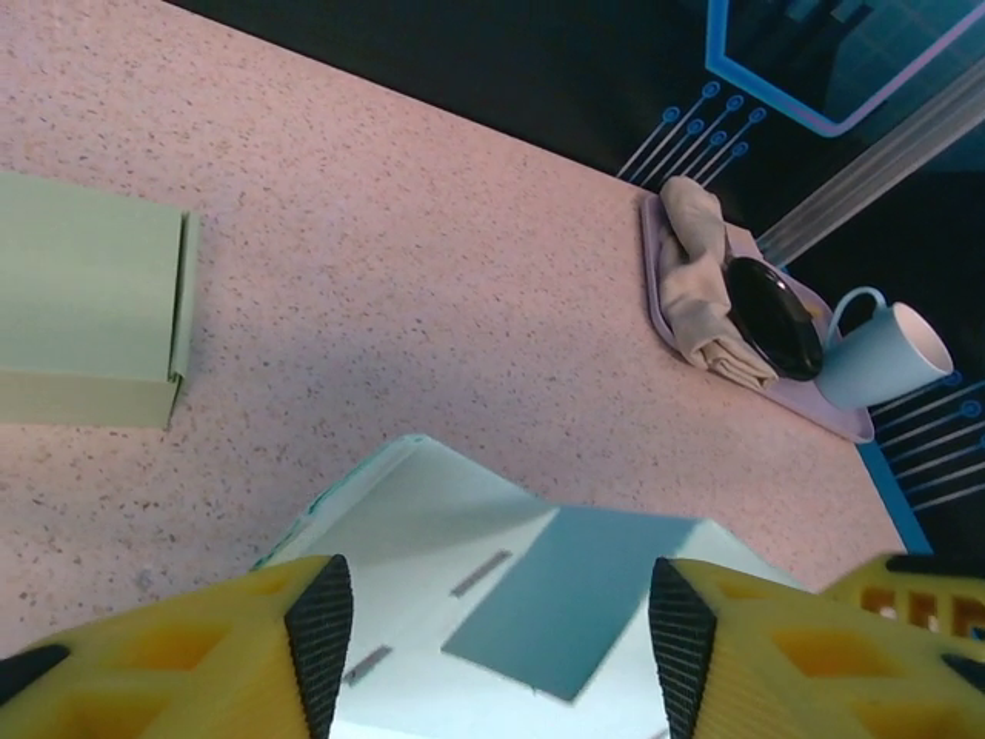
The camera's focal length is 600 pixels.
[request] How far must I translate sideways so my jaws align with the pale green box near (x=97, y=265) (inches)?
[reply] left by 7.2 inches
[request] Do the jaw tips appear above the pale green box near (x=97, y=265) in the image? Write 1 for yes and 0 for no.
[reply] 0
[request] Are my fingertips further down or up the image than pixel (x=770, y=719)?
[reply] up
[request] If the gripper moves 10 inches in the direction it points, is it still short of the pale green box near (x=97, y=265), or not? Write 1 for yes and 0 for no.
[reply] 0
